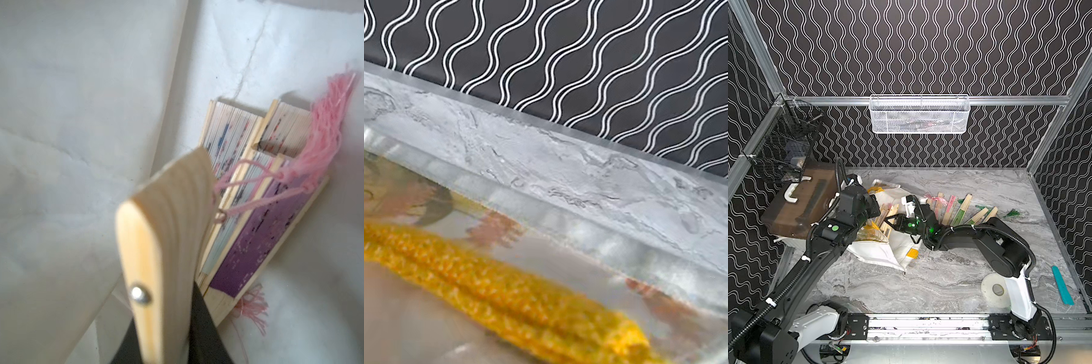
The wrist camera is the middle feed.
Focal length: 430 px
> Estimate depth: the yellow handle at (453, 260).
Its depth is about 10 centimeters.
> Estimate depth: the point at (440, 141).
Its depth is about 48 centimeters.
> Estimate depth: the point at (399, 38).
Its depth is about 50 centimeters.
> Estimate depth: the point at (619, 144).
Its depth is about 72 centimeters.
